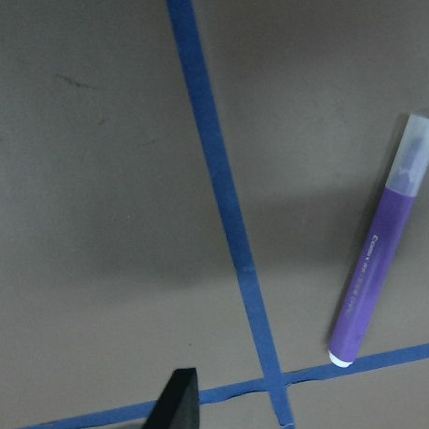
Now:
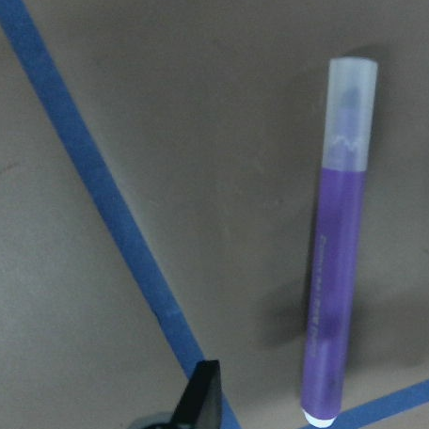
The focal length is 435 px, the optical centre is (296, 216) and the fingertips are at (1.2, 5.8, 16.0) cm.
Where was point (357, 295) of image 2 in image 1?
[388, 280]
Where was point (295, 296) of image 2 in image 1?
[338, 270]
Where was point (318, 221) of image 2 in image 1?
[373, 224]
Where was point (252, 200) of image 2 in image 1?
[326, 197]
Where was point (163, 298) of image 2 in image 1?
[244, 258]
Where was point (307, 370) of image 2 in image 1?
[340, 326]
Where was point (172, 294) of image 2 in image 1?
[251, 256]
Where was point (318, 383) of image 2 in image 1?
[347, 336]
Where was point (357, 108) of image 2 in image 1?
[421, 152]
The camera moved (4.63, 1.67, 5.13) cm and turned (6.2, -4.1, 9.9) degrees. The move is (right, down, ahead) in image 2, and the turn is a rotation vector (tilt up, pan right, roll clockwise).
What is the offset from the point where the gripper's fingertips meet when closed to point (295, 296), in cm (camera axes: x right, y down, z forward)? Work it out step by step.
Match in image 1: (338, 270)
Lens distortion: small
Corrected for the turn = (338, 270) rotated by (-6.2, 4.1, -9.9) degrees = (384, 308)
Disparity in x = 384 - 295 = 89 px
Pixels from centre = 384 - 296 = 88 px
Depth = (focal length * move right - pixels from centre * move ahead) / disparity = (435 * 4.63 - 88 * 5.13) / 89 = (2014.05 - 451.44) / 89 = 1562.61 / 89 = 17.6 cm
Right of the camera = (x - centre x) * depth / focal length = (295 - 296) * 17.6 / 435 = 0.0 cm
Down from the camera = (y - centre y) * depth / focal length = (296 - 216) * 17.6 / 435 = 3.2 cm
From the fingertips = (right, down, depth) - fingertips = (0.0, 3.2, 17.6) - (1.2, 5.8, 16.0) = (-1.2, -2.6, 1.6) cm
Between the fingers? no
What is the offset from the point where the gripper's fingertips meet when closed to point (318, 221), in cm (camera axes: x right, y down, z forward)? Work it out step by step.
Match in image 1: (373, 224)
Lens distortion: small
Corrected for the turn = (373, 224) rotated by (-6.2, 4.1, -9.9) degrees = (410, 255)
Disparity in x = 410 - 318 = 92 px
Pixels from centre = 410 - 296 = 114 px
Depth = (focal length * move right - pixels from centre * move ahead) / disparity = (435 * 4.63 - 114 * 5.13) / 92 = (2014.05 - 584.82) / 92 = 1429.23 / 92 = 15.5 cm
Right of the camera = (x - centre x) * depth / focal length = (318 - 296) * 15.5 / 435 = 0.8 cm
Down from the camera = (y - centre y) * depth / focal length = (221 - 216) * 15.5 / 435 = 0.2 cm
From the fingertips = (right, down, depth) - fingertips = (0.8, 0.2, 15.5) - (1.2, 5.8, 16.0) = (-0.4, -5.6, -0.5) cm
Between the fingers? no
